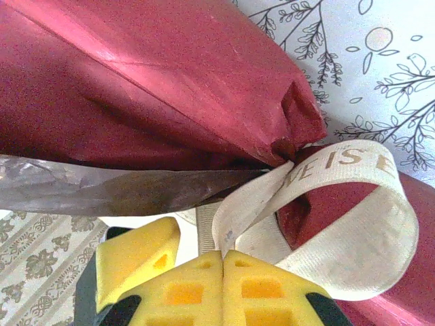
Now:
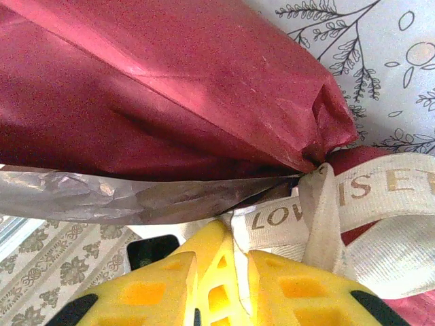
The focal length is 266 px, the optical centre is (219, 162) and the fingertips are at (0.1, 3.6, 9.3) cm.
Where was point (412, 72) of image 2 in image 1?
[370, 57]
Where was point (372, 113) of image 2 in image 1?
[335, 99]
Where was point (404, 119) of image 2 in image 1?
[363, 106]
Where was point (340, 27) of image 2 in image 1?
[304, 9]
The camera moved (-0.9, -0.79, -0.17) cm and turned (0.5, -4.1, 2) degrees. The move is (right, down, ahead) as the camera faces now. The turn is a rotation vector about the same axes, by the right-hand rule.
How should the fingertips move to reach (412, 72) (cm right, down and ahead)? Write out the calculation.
Same point in image 1: (370, 57)
Lens distortion: small
Without the rotation = (370, 57) rotated by (-0.5, 4.1, -2) degrees = (392, 49)
Parallax in y = 49 − 72 = -23 px
Pixels from centre = 49 − 162 = -113 px
Depth = (focal length × move down − pixels from centre × move ahead) ÷ parallax = (266 × (-0.79) − (-113) × (-0.17)) ÷ (-23) = (-210.14 − 19.21) ÷ (-23) = -229.35 ÷ (-23) = 10.0 cm
Right of the camera = (x − centre x) × depth ÷ focal length = (412 − 219) × 10.0 ÷ 266 = 7.3 cm
Down from the camera = (y − centre y) × depth ÷ focal length = (72 − 162) × 10.0 ÷ 266 = -3.4 cm
From the fingertips = (right, down, depth) − fingertips = (7.3, -3.4, 10.0) − (0.1, 3.6, 9.3) = (7.2, -7.0, 0.7) cm
Between the fingers? no
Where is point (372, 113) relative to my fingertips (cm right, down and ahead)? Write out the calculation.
Same point in image 1: (335, 99)
Lens distortion: small
Without the rotation = (335, 99) rotated by (-0.5, 4.1, -2) degrees = (356, 95)
Parallax in y = 95 − 113 = -18 px
Pixels from centre = 95 − 162 = -67 px
Depth = (focal length × move down − pixels from centre × move ahead) ÷ parallax = (266 × (-0.79) − (-67) × (-0.17)) ÷ (-18) = (-210.14 − 11.39) ÷ (-18) = -221.53 ÷ (-18) = 12.3 cm
Right of the camera = (x − centre x) × depth ÷ focal length = (372 − 219) × 12.3 ÷ 266 = 7.1 cm
Down from the camera = (y − centre y) × depth ÷ focal length = (113 − 162) × 12.3 ÷ 266 = -2.3 cm
From the fingertips = (right, down, depth) − fingertips = (7.1, -2.3, 12.3) − (0.1, 3.6, 9.3) = (7.0, -5.9, 3.0) cm
Between the fingers? no
